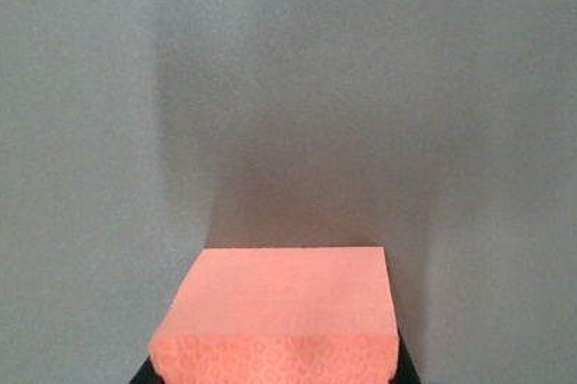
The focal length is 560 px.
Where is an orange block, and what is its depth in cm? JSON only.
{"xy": [276, 342], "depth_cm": 12.3}
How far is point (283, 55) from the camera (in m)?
0.174
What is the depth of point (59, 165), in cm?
17.9
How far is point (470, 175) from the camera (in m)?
0.180
